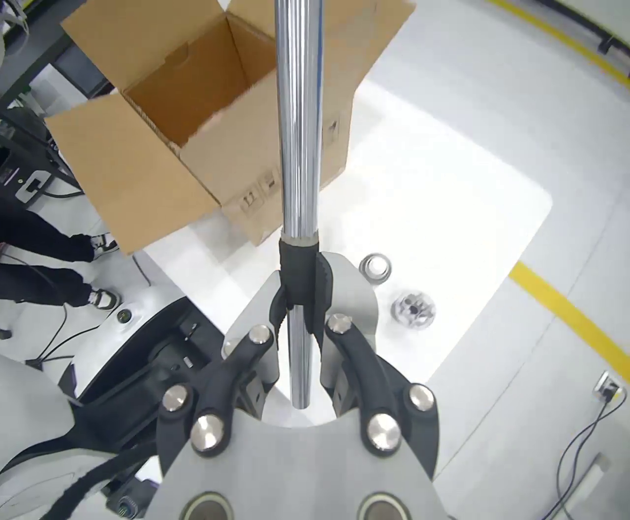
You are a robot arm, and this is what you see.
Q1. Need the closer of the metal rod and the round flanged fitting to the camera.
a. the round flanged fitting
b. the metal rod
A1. b

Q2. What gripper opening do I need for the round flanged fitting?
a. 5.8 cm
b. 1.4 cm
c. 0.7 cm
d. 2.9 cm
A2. a

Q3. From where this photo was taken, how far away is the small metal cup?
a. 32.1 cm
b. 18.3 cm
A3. a

